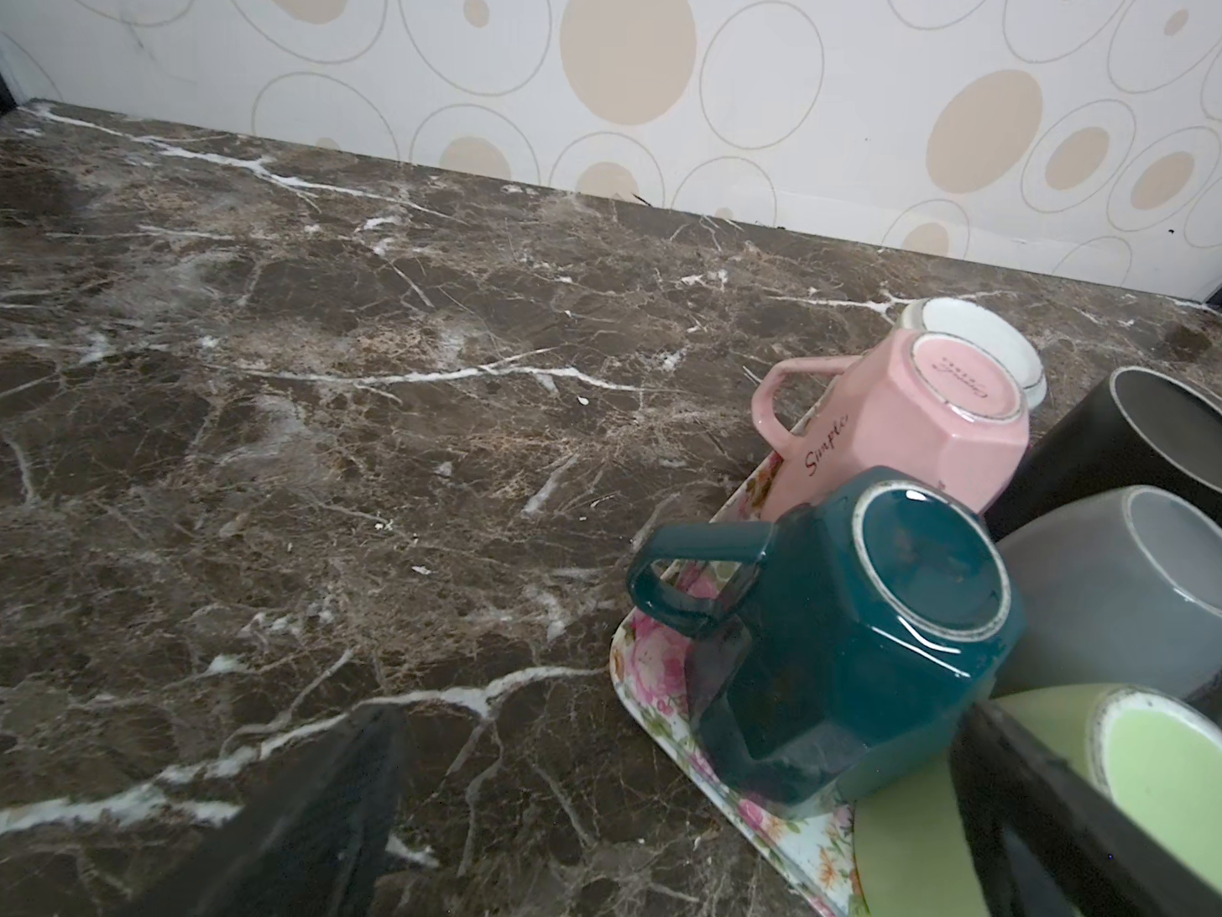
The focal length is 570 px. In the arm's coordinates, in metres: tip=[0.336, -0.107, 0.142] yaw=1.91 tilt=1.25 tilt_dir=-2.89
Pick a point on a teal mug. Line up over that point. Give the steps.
Teal mug: at (857, 631)
Going straight down, the gripper lands at: (565, 877)
Offset right in the picture: about 0.057 m
Offset up in the picture: about 0.035 m
Picture right, in the arm's axes = (cos(yaw), sin(yaw)) = (cos(1.91), sin(1.91)) = (-0.333, 0.943)
Picture up, in the arm's axes = (-sin(yaw), cos(yaw)) = (-0.943, -0.333)
Move = offset right * picture right + offset up * picture up = 0.057 * (-0.333, 0.943) + 0.035 * (-0.943, -0.333) = (-0.052, 0.042) m
Goal = tip + move = (0.336, -0.107) + (-0.052, 0.042) = (0.284, -0.065) m
Distance to move = sqrt((-0.052)^2 + 0.042^2) = 0.067 m
Already lined up (within 0.02 m)? 0.067 >= 0.02, so no
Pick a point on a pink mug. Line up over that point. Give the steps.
Pink mug: at (924, 407)
Going straight down, the gripper lands at: (565, 877)
Offset right in the picture: about 0.101 m
Offset up in the picture: about 0.115 m
Picture right, in the arm's axes = (cos(yaw), sin(yaw)) = (cos(1.91), sin(1.91)) = (-0.333, 0.943)
Picture up, in the arm's axes = (-sin(yaw), cos(yaw)) = (-0.943, -0.333)
Move = offset right * picture right + offset up * picture up = 0.101 * (-0.333, 0.943) + 0.115 * (-0.943, -0.333) = (-0.142, 0.057) m
Goal = tip + move = (0.336, -0.107) + (-0.142, 0.057) = (0.194, -0.050) m
Distance to move = sqrt((-0.142)^2 + 0.057^2) = 0.153 m
Already lined up (within 0.02 m)? 0.153 >= 0.02, so no
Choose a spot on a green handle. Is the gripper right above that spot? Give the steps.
Green handle: at (733, 544)
Going straight down, the gripper lands at: (565, 877)
Offset right in the picture: about 0.034 m
Offset up in the picture: about 0.070 m
Picture right, in the arm's axes = (cos(yaw), sin(yaw)) = (cos(1.91), sin(1.91)) = (-0.333, 0.943)
Picture up, in the arm's axes = (-sin(yaw), cos(yaw)) = (-0.943, -0.333)
Move = offset right * picture right + offset up * picture up = 0.034 * (-0.333, 0.943) + 0.070 * (-0.943, -0.333) = (-0.077, 0.009) m
Goal = tip + move = (0.336, -0.107) + (-0.077, 0.009) = (0.259, -0.098) m
Distance to move = sqrt((-0.077)^2 + 0.009^2) = 0.078 m
Lined up (within 0.02 m)? 0.078 >= 0.02, so no
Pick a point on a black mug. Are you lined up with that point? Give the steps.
Black mug: at (1142, 432)
Going straight down, the gripper lands at: (565, 877)
Offset right in the picture: about 0.232 m
Offset up in the picture: about 0.144 m
Picture right, in the arm's axes = (cos(yaw), sin(yaw)) = (cos(1.91), sin(1.91)) = (-0.333, 0.943)
Picture up, in the arm's axes = (-sin(yaw), cos(yaw)) = (-0.943, -0.333)
Move = offset right * picture right + offset up * picture up = 0.232 * (-0.333, 0.943) + 0.144 * (-0.943, -0.333) = (-0.213, 0.171) m
Goal = tip + move = (0.336, -0.107) + (-0.213, 0.171) = (0.123, 0.064) m
Distance to move = sqrt((-0.213)^2 + 0.171^2) = 0.273 m
Lined up (within 0.02 m)? 0.273 >= 0.02, so no
